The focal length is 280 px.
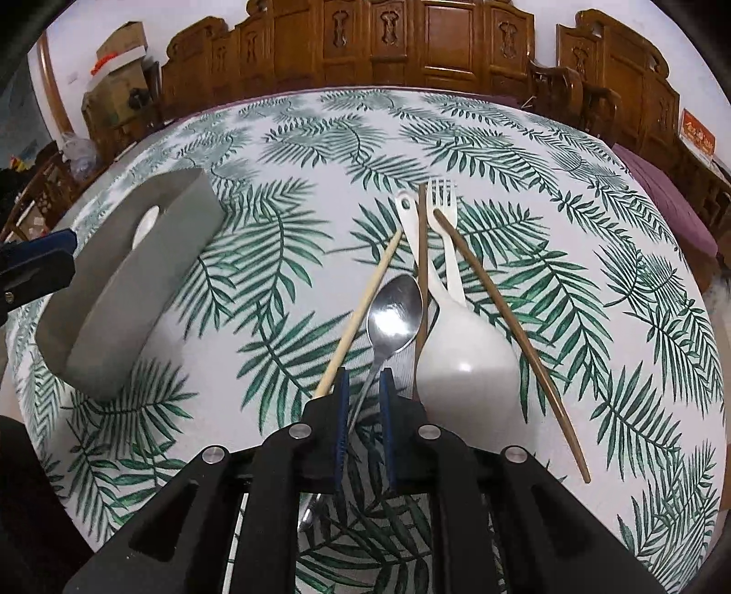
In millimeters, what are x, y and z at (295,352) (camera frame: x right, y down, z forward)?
(-38, 25, 153)

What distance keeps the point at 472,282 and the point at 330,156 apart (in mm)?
219

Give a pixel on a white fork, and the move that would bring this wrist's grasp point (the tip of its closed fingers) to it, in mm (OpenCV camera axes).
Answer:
[441,192], offset (67, -138, 97)

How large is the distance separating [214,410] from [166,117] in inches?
84.15

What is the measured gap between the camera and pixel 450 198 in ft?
0.72

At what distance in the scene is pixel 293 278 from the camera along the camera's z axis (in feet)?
0.60

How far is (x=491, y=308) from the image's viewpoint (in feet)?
0.52

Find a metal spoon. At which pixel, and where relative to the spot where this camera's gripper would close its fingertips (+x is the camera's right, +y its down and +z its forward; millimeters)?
(395,313), offset (16, -34, 19)

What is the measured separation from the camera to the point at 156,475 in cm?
11.0

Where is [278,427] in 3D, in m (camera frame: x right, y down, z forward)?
(-0.044, 0.061, 0.129)

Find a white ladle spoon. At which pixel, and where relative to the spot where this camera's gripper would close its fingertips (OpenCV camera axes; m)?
(466,361), offset (0.047, -0.012, -0.005)

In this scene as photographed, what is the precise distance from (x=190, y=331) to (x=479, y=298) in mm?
191

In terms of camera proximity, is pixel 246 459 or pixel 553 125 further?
pixel 553 125

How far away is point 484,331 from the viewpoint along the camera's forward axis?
0.13 metres

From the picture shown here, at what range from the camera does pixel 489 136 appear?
30.8 centimetres

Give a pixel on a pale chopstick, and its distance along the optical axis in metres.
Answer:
(361,311), 0.165 metres

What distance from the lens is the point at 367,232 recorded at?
0.663 ft

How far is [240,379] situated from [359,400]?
0.07 m

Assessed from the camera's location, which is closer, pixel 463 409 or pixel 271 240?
pixel 463 409

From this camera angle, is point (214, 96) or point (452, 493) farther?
point (214, 96)

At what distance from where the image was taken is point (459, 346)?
128mm
